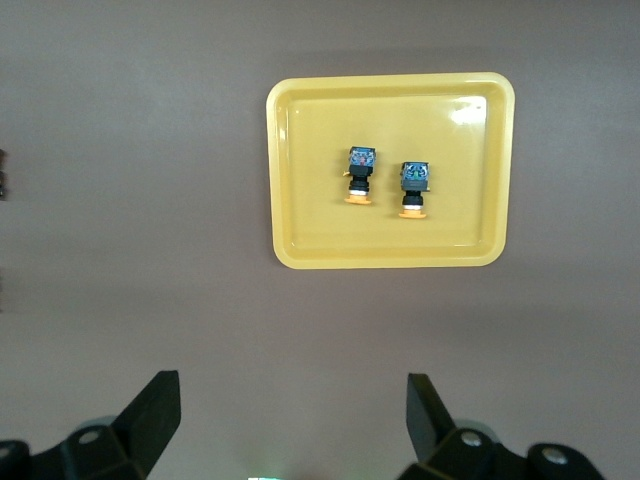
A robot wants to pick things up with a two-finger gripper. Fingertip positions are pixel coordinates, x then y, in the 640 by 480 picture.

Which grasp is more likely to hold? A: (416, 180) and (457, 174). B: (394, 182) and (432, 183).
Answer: B

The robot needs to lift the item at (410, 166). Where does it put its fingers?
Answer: [[392, 190], [433, 188]]

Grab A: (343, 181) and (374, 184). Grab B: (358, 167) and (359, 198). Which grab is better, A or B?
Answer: A

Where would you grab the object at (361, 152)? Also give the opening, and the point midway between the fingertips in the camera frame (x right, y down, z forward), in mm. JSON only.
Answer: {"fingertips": [[341, 173], [378, 176]], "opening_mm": 53, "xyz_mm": [54, -95, 556]}

